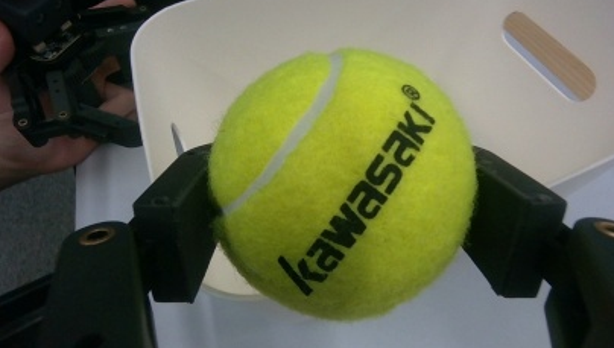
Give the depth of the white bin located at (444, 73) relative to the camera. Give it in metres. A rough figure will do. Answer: Roughly 0.32 m.
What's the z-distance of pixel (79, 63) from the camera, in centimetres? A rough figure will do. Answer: It's about 25 cm away.
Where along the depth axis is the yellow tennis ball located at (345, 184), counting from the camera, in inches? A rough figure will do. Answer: That's 3 in.
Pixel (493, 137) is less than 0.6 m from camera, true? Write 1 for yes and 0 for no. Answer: 1
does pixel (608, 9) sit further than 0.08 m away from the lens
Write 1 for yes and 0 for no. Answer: 1
